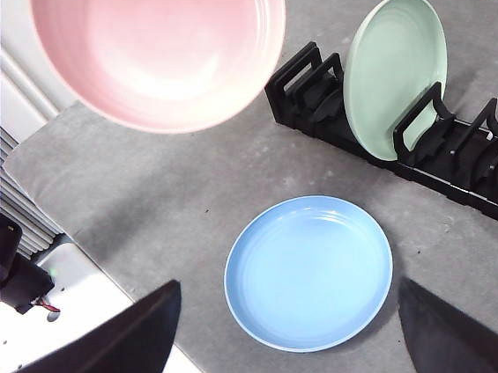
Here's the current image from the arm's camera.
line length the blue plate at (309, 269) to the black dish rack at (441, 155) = 23 cm.
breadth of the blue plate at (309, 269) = 20 cm.
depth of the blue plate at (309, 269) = 48 cm.
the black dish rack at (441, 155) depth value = 52 cm.
